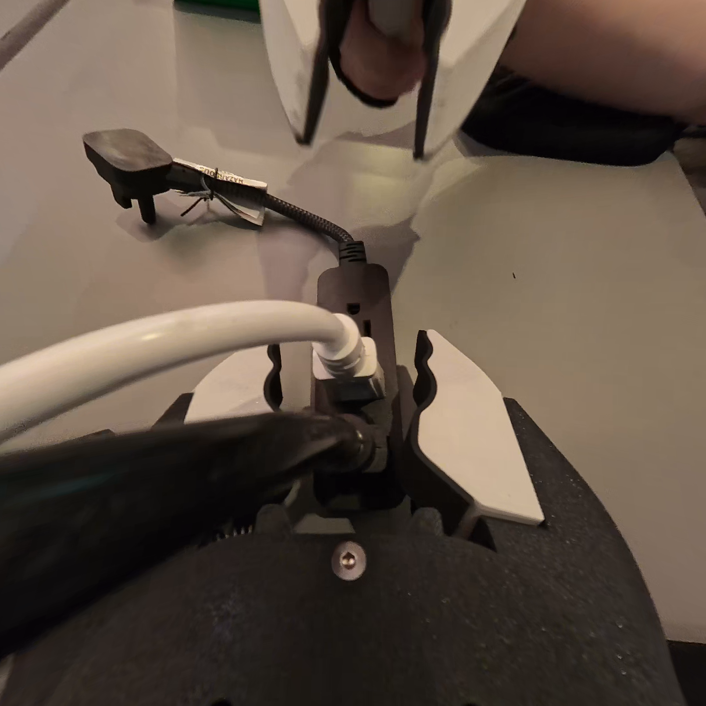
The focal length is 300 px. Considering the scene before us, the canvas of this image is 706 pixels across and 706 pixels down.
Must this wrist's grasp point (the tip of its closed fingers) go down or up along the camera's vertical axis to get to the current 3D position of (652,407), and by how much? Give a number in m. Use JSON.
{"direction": "down", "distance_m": 0.039}

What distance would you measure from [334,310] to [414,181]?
146 mm

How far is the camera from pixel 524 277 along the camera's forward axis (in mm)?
198

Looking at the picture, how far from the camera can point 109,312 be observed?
0.554 ft

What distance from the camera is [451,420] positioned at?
0.082 meters

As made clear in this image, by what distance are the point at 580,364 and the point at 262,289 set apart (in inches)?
7.71

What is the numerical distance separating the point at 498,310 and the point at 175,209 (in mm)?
224

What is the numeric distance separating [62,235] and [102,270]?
4.1 cm

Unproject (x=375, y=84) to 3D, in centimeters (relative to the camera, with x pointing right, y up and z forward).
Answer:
(1.2, 13.9, 15.4)

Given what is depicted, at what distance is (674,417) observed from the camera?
0.546ft

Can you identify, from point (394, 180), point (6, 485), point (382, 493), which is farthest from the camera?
point (394, 180)

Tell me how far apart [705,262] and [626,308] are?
0.085 meters

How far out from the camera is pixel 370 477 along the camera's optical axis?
0.410 feet

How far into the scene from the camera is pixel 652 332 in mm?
188

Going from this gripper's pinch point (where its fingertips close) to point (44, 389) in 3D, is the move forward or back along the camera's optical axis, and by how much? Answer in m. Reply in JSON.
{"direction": "back", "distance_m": 0.107}

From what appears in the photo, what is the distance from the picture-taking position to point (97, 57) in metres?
0.261

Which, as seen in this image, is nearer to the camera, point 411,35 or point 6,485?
point 6,485

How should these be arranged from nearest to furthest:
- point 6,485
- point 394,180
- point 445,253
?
1. point 6,485
2. point 445,253
3. point 394,180

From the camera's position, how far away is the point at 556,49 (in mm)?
211

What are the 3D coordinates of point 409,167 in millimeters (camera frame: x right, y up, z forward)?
(44, 146, 233)

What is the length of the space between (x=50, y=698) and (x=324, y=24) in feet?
0.479

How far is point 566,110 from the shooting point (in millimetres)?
242

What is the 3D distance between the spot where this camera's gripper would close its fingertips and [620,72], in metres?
0.292

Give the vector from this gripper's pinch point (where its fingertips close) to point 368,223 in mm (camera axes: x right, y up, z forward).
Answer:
(12, 83, 64)

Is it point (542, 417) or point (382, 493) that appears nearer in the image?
point (382, 493)

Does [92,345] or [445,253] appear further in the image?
[445,253]

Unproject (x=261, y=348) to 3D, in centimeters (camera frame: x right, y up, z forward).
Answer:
(-3.4, 0.2, 11.1)
